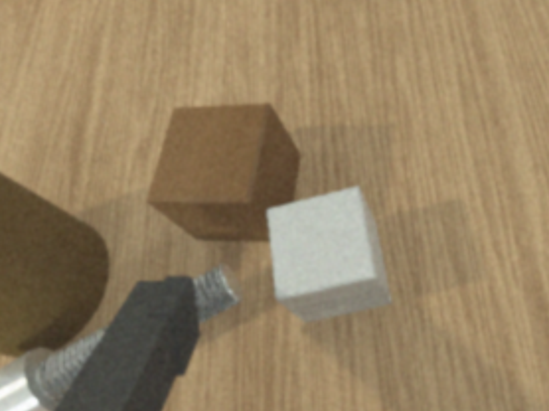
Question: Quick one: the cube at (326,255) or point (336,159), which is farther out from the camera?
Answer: Point (336,159).

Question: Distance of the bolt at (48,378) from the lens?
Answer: Around 19.3 cm.

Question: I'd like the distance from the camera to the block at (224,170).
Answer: Around 18.1 cm.

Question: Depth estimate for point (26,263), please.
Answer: Around 18.9 cm.

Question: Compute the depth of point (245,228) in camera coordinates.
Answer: Around 19.6 cm.

